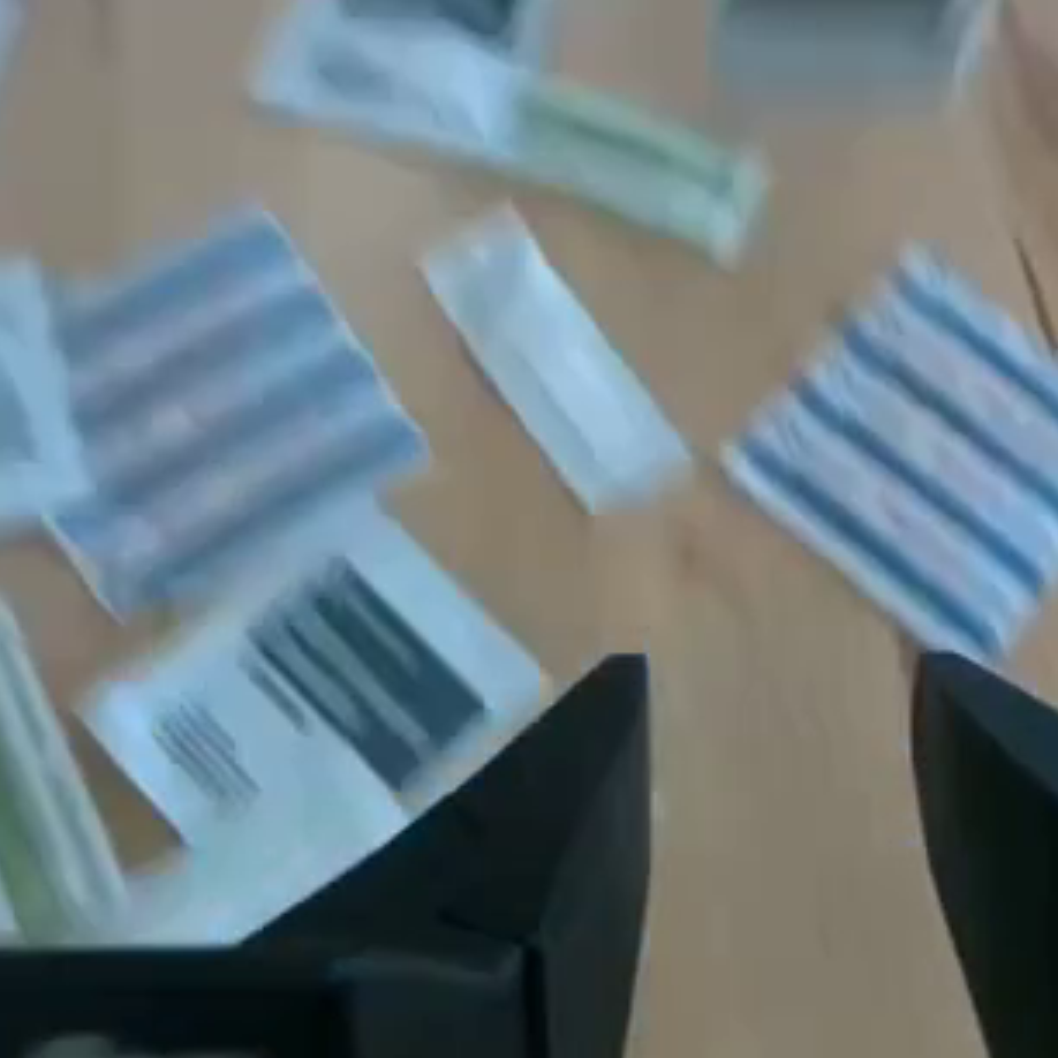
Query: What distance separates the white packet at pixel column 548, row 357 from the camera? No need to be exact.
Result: 8 in.
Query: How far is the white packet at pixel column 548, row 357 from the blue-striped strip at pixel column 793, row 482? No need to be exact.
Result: 2 in.
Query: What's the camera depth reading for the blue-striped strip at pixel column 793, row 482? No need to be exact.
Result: 8 in.
